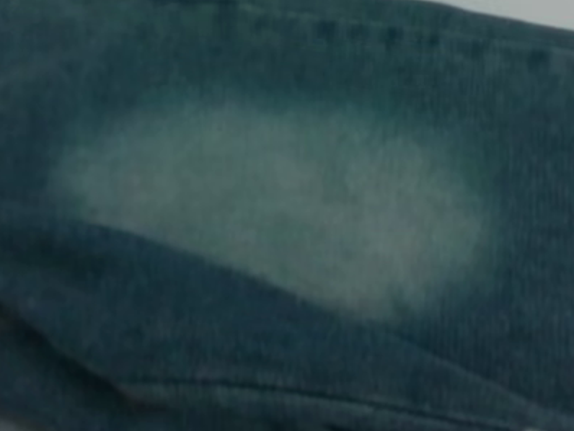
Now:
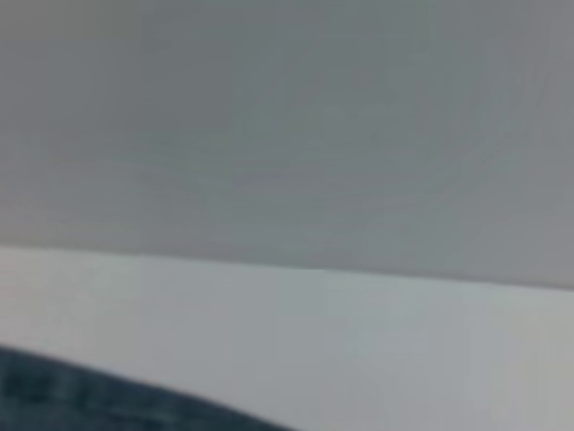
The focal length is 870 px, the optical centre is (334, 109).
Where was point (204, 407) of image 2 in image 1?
out of view
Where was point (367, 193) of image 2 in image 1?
out of view
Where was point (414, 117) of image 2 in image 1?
out of view
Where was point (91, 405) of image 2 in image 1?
out of view
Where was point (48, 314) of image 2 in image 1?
out of view
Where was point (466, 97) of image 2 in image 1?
out of view
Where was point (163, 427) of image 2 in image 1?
[237, 3]
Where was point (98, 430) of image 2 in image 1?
[171, 13]
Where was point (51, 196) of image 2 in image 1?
out of view
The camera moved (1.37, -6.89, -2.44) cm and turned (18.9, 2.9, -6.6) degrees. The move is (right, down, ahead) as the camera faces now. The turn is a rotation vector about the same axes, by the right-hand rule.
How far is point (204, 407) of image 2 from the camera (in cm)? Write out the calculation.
In image 1: out of view, so can't triangulate
Estimated depth ≈ 39.6 cm
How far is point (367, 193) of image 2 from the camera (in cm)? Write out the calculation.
In image 1: out of view, so can't triangulate
Estimated depth ≈ 44.7 cm
